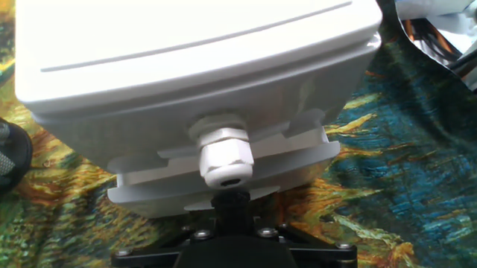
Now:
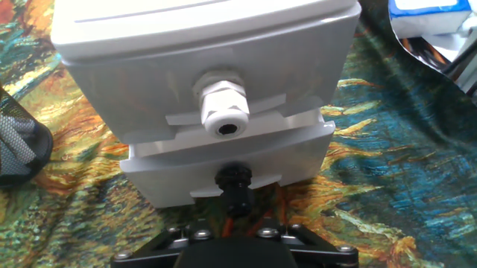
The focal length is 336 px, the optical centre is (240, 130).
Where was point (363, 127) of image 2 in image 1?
[363, 123]
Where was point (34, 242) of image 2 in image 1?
[23, 258]
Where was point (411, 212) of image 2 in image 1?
[409, 216]
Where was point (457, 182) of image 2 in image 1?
[457, 182]
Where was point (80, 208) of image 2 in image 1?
[68, 221]
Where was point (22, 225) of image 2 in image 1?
[8, 239]
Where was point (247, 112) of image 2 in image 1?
[251, 161]
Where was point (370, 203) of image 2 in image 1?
[370, 208]
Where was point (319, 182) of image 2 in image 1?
[317, 185]
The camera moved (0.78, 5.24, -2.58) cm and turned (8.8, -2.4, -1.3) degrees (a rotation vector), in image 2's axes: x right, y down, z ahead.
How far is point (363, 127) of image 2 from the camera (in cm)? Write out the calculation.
Match in image 1: (363, 123)
Lens distortion: small
Corrected for the turn = (363, 123) rotated by (-8.8, 2.4, 1.3) degrees = (380, 178)
Shift in y = 178 − 127 = 51 px
Pixels from centre = 178 − 130 = 48 px
Depth = (focal length × move down − pixels from centre × move ahead) ÷ shift = (336 × 5.24 − 48 × (-2.58)) ÷ 51 = (1760.64 − (-123.84)) ÷ 51 = 1884.48 ÷ 51 = 37.0 cm
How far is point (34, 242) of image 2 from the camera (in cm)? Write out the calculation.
Match in image 1: (23, 258)
Lens distortion: small
Corrected for the turn = (23, 258) rotated by (-8.8, 2.4, 1.3) degrees = (24, 312)
Shift in y = 312 − 242 = 70 px
Pixels from centre = 312 − 130 = 182 px
Depth = (focal length × move down − pixels from centre × move ahead) ÷ shift = (336 × 5.24 − 182 × (-2.58)) ÷ 70 = (1760.64 − (-469.56)) ÷ 70 = 2230.2 ÷ 70 = 31.9 cm
